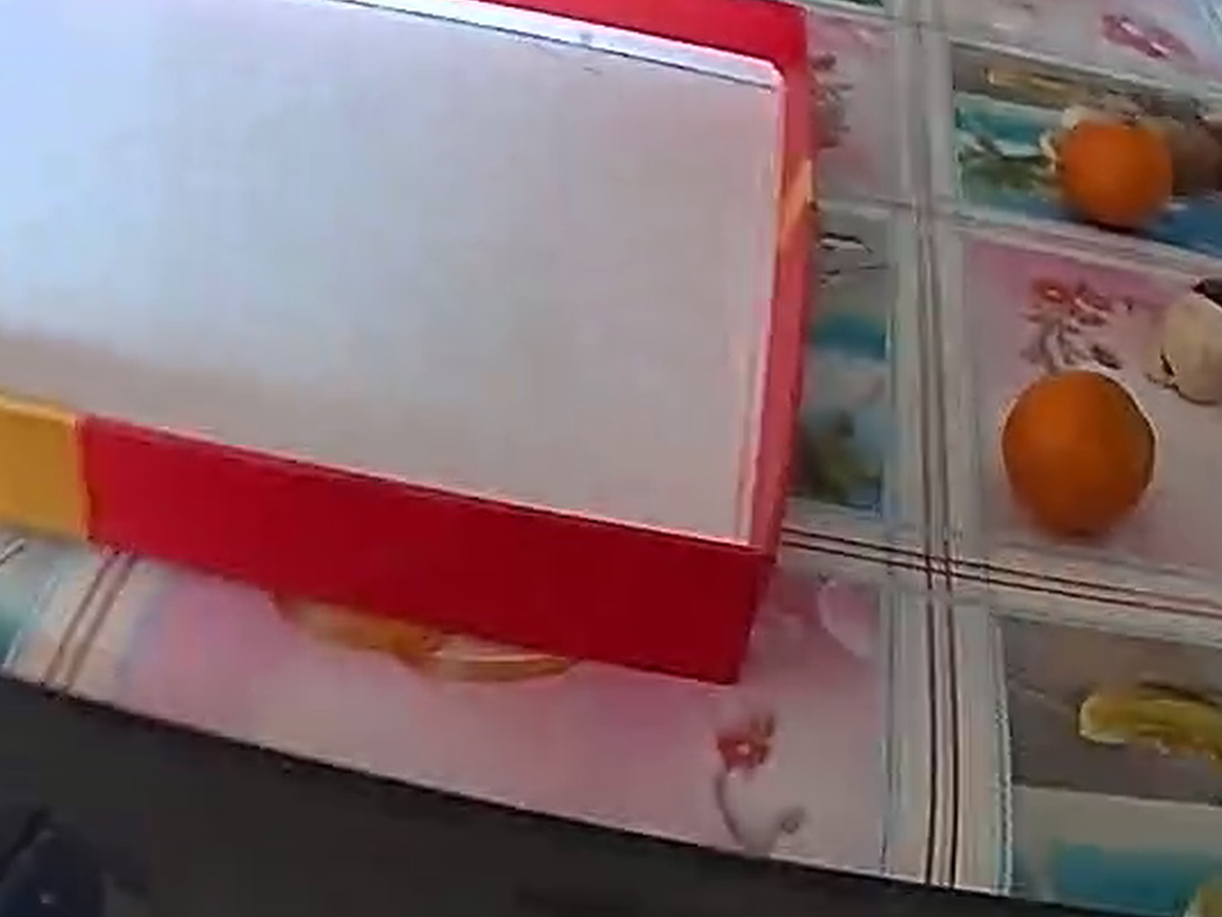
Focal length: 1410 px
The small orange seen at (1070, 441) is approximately 32mm in width.
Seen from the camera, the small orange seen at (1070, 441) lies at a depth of 270mm.
